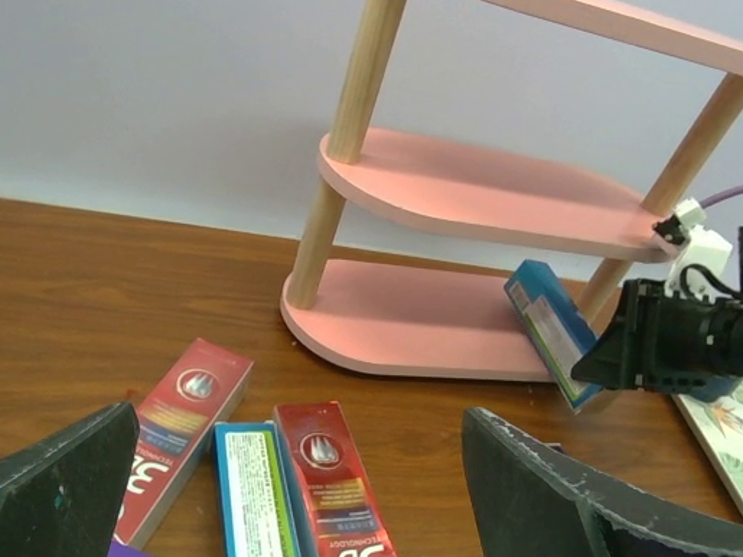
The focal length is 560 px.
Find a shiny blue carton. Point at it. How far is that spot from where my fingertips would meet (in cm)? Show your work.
Where the fingertips would meet: pixel (296, 419), depth ≈ 14.8 cm
Shiny blue carton: pixel (548, 322), depth ≈ 62.6 cm
Forward = object depth - fingertip depth = 62.6 - 14.8 = 47.8 cm
Right of the fingertips ≈ 25.5 cm
Down from the fingertips ≈ -2.9 cm
Total distance = sqrt(forward^2 + right^2 + down^2) = sqrt(47.8^2 + 25.5^2 + (-2.9)^2) = 54.3 cm
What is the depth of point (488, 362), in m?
0.60
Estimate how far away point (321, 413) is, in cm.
46.6
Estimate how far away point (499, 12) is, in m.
0.63
